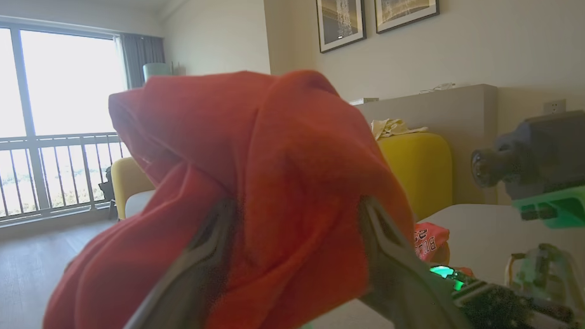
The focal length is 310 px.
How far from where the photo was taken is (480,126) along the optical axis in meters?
1.319

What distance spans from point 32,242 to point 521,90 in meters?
3.548

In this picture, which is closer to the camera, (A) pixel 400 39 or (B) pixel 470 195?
(B) pixel 470 195

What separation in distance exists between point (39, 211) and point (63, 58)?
1455 millimetres

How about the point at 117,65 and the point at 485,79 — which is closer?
the point at 485,79

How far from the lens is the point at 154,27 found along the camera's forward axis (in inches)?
130.34

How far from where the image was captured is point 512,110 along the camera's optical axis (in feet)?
4.859

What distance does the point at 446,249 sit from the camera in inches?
21.21

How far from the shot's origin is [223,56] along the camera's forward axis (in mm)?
2672

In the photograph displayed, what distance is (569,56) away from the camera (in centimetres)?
130.8

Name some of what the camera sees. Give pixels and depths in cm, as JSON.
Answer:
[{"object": "yellow armchair", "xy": [420, 166], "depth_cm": 129.7}]

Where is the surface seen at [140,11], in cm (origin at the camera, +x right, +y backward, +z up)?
(-155.2, -320.7, 156.3)

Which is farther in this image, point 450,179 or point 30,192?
point 30,192

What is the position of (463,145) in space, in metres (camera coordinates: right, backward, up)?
(0.777, -1.373, 0.085)

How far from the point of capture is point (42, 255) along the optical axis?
2193 mm

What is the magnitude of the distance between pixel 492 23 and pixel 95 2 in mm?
3287

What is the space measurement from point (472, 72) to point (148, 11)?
315.8cm

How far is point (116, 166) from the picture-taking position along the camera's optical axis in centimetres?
260.0
